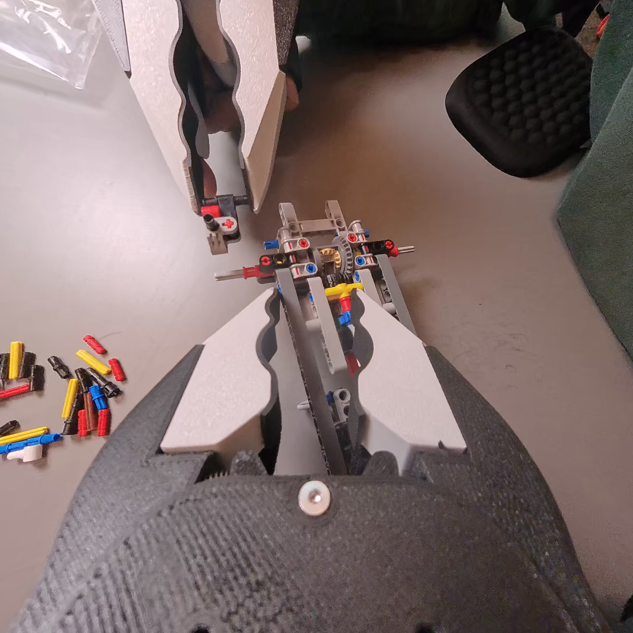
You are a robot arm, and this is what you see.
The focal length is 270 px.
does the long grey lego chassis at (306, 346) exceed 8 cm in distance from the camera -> Yep
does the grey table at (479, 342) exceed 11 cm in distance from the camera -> Yep
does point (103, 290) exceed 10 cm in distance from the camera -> Yep
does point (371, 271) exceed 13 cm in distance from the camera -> Yep
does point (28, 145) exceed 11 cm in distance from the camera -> Yep
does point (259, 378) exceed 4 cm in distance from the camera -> Yep
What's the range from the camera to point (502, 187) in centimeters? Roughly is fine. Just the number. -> 24
